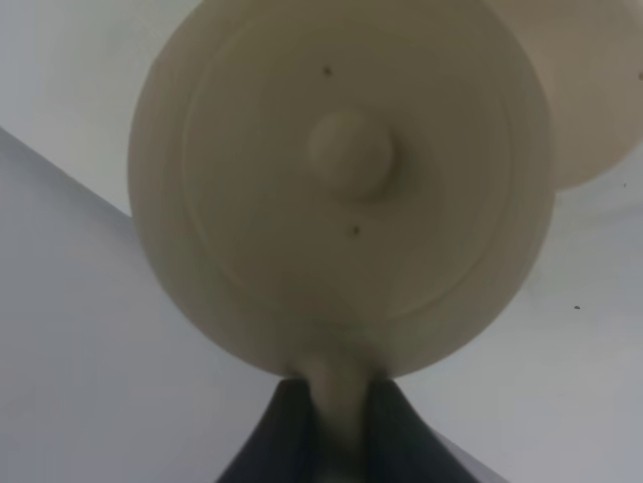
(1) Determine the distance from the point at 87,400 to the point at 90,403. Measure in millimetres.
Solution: 2
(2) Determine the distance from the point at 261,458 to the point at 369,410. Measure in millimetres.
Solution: 24
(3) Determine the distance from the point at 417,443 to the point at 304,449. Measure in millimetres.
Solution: 17
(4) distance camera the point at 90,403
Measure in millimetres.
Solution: 352
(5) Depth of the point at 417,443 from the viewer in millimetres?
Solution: 93
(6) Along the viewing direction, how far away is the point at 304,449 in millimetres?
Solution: 95
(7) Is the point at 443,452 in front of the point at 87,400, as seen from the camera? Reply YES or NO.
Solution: YES
